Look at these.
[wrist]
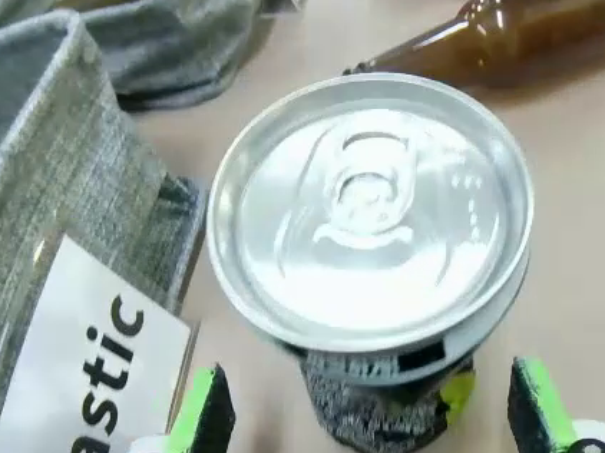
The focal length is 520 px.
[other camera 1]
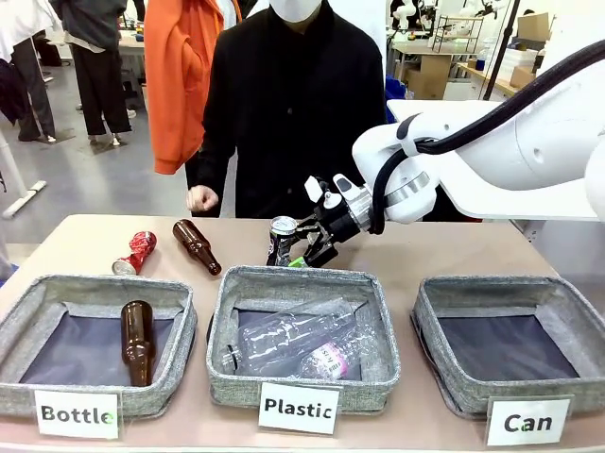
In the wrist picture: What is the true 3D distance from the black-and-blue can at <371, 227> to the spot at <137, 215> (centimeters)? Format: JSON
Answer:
{"answer_cm": 14.6}
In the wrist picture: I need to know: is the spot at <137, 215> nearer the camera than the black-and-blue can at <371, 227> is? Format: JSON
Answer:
{"answer": false}
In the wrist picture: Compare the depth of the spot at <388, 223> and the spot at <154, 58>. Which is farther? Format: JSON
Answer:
{"answer": "spot at <154, 58>"}
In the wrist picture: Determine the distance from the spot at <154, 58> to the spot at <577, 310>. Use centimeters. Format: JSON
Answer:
{"answer_cm": 25.9}
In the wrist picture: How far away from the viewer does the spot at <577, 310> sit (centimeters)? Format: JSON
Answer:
{"answer_cm": 19.6}
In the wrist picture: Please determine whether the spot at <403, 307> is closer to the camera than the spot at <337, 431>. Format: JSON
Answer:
{"answer": true}
